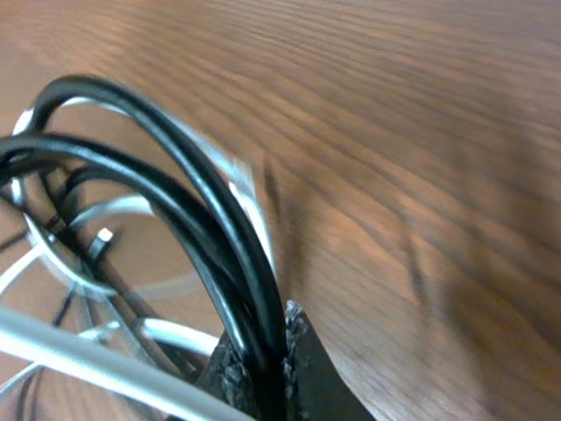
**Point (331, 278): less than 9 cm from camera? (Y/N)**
N

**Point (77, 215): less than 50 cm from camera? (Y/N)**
Y

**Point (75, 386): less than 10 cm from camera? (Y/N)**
N

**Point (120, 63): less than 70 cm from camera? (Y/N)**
Y

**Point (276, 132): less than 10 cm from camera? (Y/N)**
N

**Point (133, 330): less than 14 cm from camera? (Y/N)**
N

